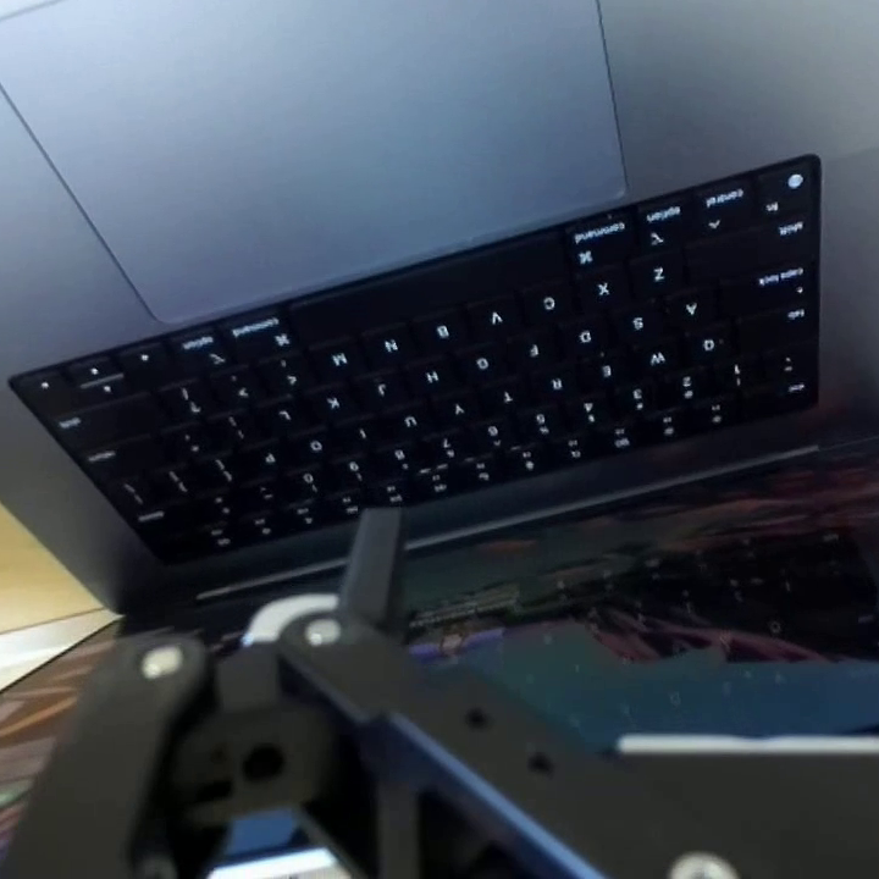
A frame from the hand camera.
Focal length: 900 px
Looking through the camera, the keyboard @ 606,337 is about 12.8 inches away.
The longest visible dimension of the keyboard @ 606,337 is 11.0 inches.
